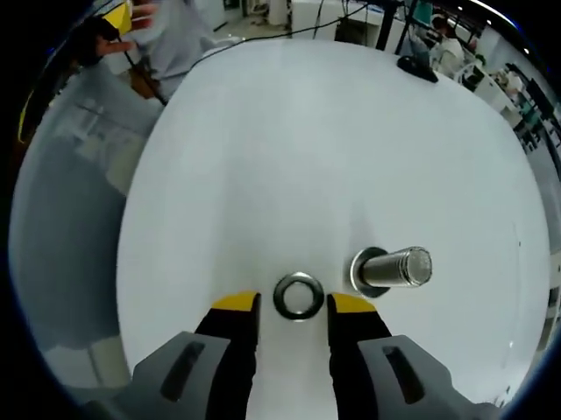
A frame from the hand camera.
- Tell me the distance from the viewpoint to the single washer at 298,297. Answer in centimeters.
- 12 cm
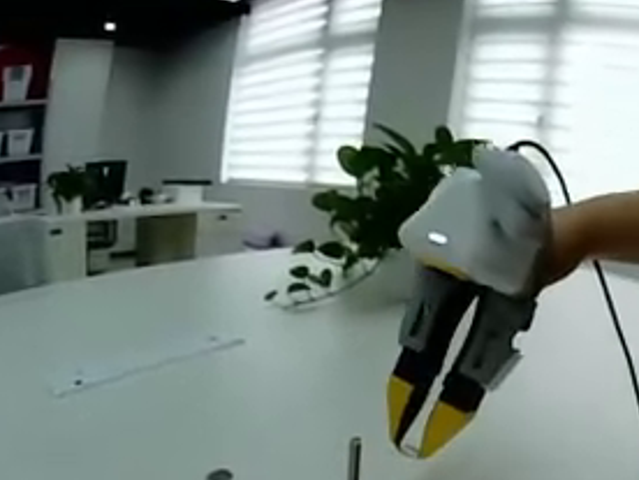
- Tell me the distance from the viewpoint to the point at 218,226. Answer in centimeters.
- 312 cm
